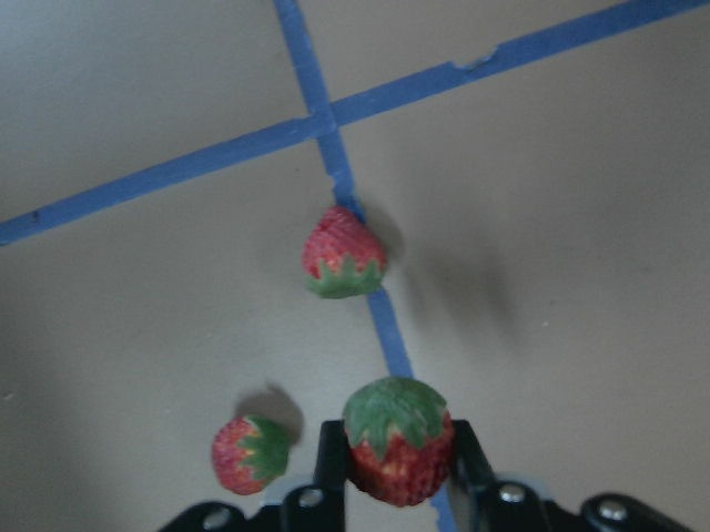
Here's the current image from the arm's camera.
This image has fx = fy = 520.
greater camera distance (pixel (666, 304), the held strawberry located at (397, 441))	pixel (666, 304)
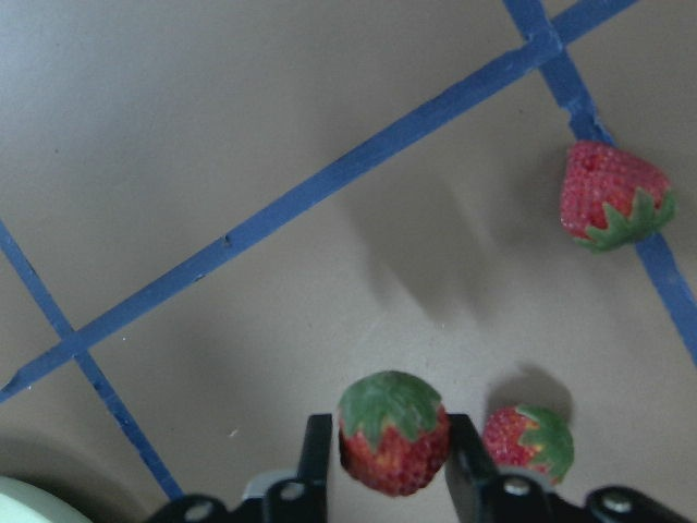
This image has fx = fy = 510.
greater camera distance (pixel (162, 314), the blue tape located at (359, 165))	pixel (162, 314)
